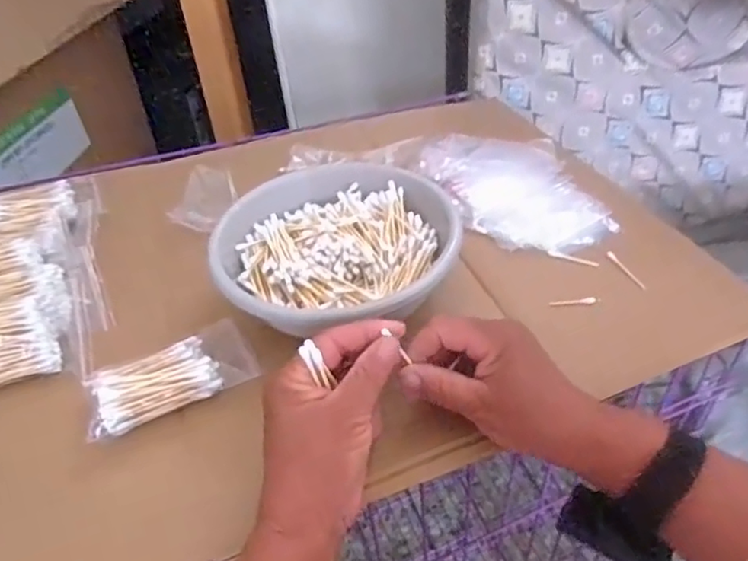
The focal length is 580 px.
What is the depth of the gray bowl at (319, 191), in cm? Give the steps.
Opposite edges: (209, 274), (462, 222)
Real size ≈ 21.6 cm
Size in the image = √((462 − 209)² + (274 − 222)²) = 258 px
Distance = focal length × real size ÷ size in the image = 580 × 21.6 ÷ 258 = 48.6 cm
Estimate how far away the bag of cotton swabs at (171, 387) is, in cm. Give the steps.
Opposite edges: (90, 422), (255, 355)
Real size ≈ 12.6 cm
Size in the image = √((255 − 90)² + (422 − 355)²) = 178 px
Distance = focal length × real size ÷ size in the image = 580 × 12.6 ÷ 178 = 41.1 cm
